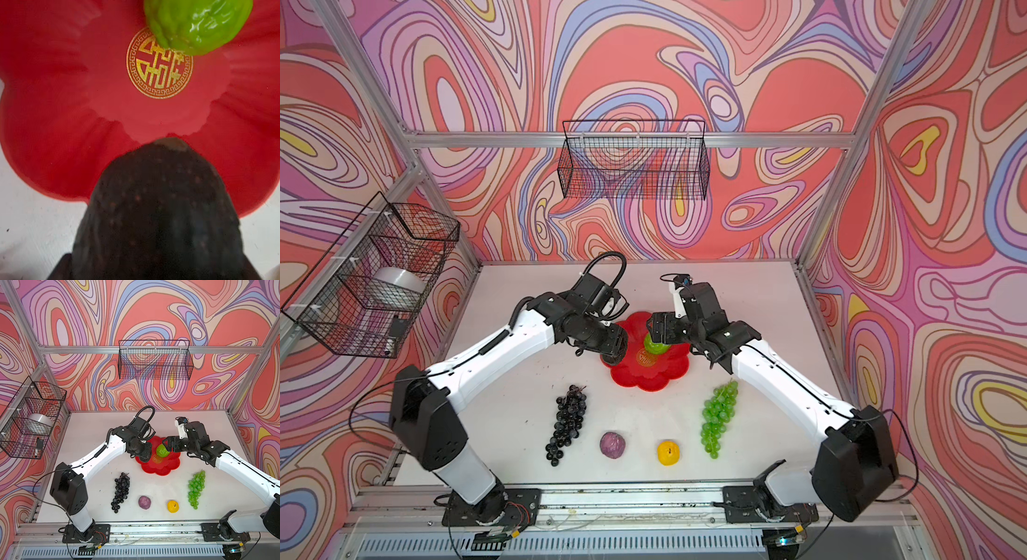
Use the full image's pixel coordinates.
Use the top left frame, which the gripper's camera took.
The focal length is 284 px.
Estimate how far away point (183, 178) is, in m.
0.076
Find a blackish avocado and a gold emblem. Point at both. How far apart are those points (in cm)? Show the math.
Blackish avocado: at (156, 221), depth ~ 7.0 cm
Gold emblem: at (160, 63), depth ~ 24.6 cm
Gap across the image ~ 6.4 cm
Depth gap = 24.6 - 7.0 = 17.6 cm
Total distance = sqrt(gap across the image**2 + depth gap**2) = sqrt(6.4**2 + 17.6**2) = 18.7 cm
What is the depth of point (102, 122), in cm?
23.6
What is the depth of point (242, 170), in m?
0.238
